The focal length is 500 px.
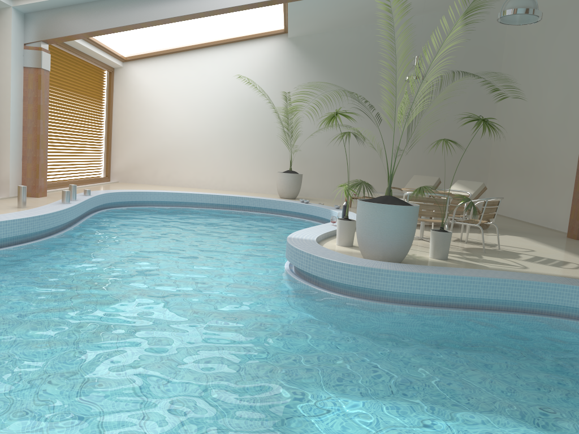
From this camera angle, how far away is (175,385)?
9.10 ft

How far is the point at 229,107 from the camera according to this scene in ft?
43.9

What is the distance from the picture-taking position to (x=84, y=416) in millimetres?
2381

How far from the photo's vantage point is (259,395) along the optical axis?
2.73m

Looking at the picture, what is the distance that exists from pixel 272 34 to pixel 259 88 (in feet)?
4.60

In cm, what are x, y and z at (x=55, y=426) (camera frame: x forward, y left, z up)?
(228, 106, -95)

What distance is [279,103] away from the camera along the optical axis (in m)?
13.4

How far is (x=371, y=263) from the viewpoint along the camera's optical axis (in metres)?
4.86

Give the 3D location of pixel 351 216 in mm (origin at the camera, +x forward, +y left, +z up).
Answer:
(9002, -1111, 15)

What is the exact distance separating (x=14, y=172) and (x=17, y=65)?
175cm

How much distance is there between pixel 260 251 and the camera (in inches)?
269

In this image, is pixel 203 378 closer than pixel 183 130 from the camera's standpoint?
Yes

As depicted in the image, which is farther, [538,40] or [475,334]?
[538,40]

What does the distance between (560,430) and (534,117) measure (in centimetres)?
1017

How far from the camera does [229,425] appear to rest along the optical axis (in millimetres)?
2407

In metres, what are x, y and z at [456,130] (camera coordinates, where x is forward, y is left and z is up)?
(13.47, -4.47, 2.33)

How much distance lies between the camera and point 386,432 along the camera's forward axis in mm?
2460

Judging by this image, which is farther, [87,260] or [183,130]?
[183,130]

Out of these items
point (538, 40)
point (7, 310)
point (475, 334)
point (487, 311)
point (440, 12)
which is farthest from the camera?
point (440, 12)

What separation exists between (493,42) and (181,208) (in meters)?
9.17

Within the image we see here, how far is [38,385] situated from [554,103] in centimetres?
1089

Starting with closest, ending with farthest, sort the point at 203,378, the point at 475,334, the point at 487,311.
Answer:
the point at 203,378 → the point at 475,334 → the point at 487,311

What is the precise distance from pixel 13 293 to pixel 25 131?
5.36 m
